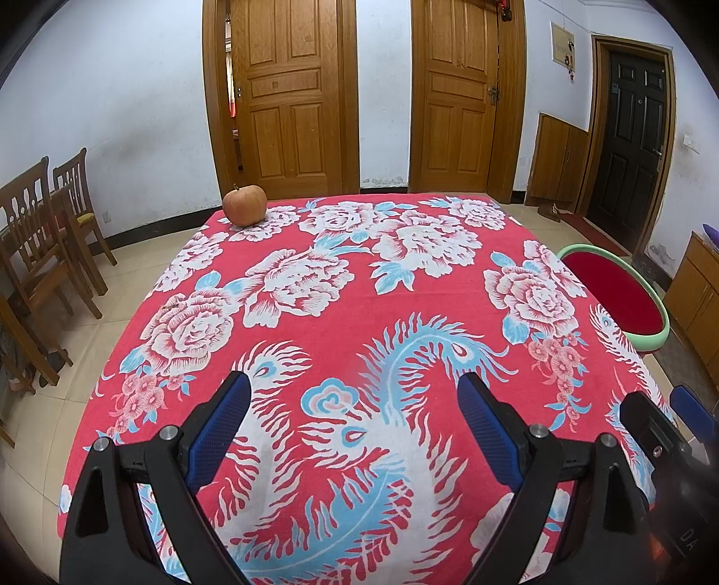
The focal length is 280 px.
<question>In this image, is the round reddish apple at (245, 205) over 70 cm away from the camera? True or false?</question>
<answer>false</answer>
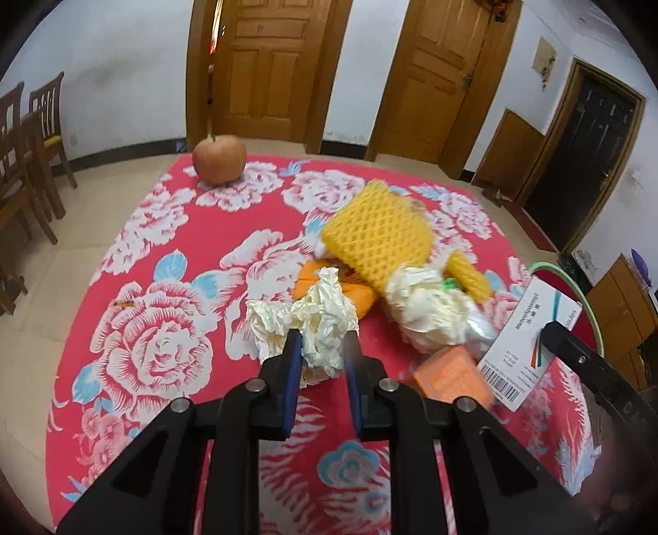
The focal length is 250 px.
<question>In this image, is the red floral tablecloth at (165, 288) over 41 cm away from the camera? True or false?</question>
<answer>false</answer>
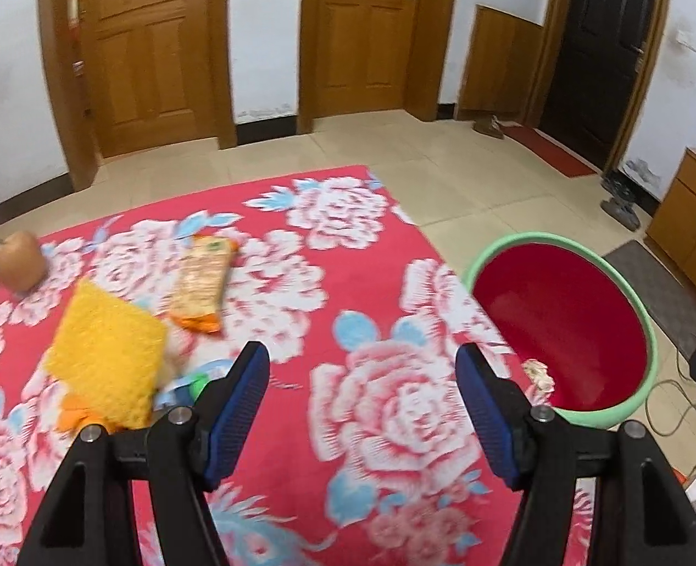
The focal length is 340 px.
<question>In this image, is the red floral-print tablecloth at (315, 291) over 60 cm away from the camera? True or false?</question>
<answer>false</answer>
